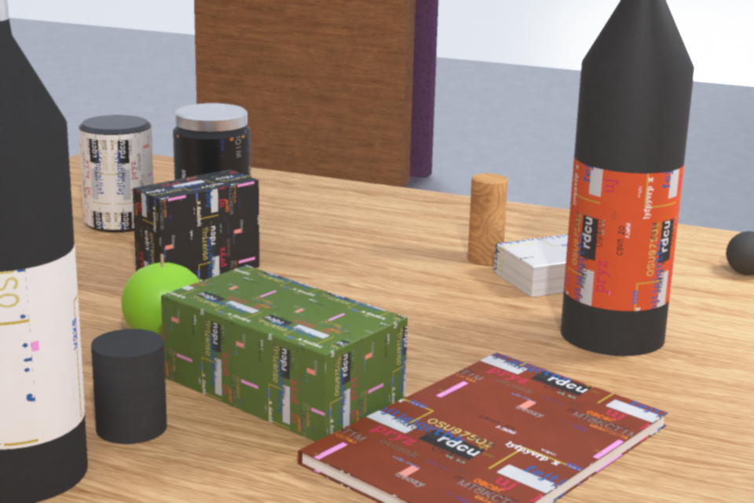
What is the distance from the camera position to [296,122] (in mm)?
3772

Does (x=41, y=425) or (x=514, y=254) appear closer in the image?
(x=41, y=425)

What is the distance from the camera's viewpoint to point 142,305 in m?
0.97

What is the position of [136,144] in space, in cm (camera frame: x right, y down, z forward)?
(-24.6, -10.9, 124.7)

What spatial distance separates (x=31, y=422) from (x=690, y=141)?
12.749ft

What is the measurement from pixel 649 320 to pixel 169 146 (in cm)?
329.2

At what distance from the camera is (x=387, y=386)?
0.89 meters

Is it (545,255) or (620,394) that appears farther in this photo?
(545,255)

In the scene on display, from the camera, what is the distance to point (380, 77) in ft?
11.89

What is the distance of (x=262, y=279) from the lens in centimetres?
95.5

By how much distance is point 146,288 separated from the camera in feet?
3.20

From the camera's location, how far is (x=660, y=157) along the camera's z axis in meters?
0.95

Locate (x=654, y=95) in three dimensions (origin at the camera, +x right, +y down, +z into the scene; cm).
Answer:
(21.2, -11.9, 93.1)

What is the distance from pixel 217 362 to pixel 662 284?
36.7 centimetres

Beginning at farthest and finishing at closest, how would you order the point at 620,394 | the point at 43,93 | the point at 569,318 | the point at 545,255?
the point at 545,255, the point at 569,318, the point at 620,394, the point at 43,93

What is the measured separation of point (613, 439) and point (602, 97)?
0.886 ft

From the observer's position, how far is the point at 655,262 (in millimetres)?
980
